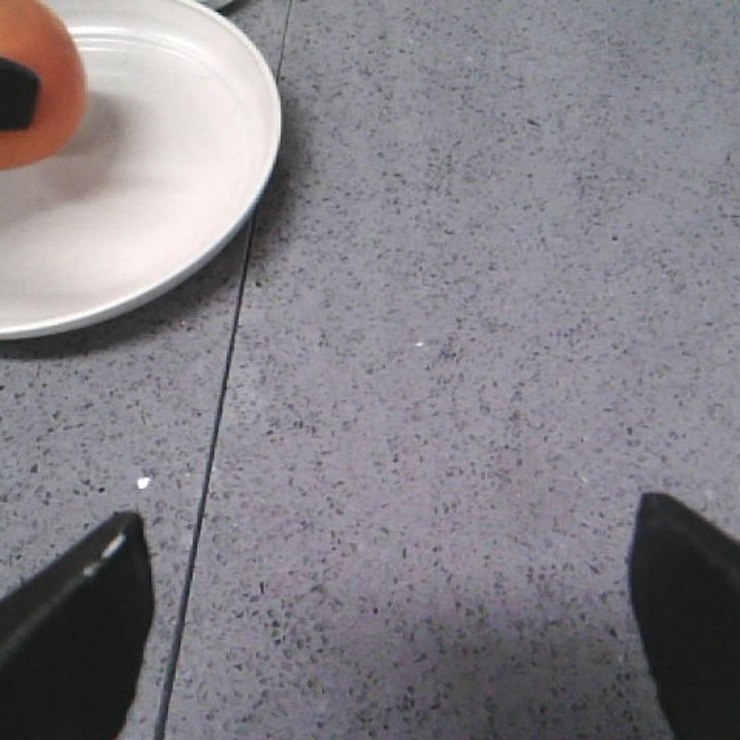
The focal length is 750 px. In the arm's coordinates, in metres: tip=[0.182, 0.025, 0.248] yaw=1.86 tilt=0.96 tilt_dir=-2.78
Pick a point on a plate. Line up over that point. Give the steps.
Plate: at (56, 245)
Spot straight below the gripper: (445, 702)
Offset right in the image: about -0.145 m
Offset up in the image: about 0.175 m
Image right, in the arm's axes = (cos(yaw), sin(yaw)) = (cos(1.86), sin(1.86)) = (-0.285, 0.958)
Image up, in the arm's axes = (-sin(yaw), cos(yaw)) = (-0.958, -0.285)
Move = offset right * image right + offset up * image up = -0.145 * (-0.285, 0.958) + 0.175 * (-0.958, -0.285) = (-0.126, -0.189) m
New position = tip + move = (0.182, 0.025) + (-0.126, -0.189) = (0.056, -0.164) m
Distance to move = sqrt((-0.126)^2 + (-0.189)^2) = 0.227 m
Already lined up (within 0.02 m)? 0.227 >= 0.02, so no
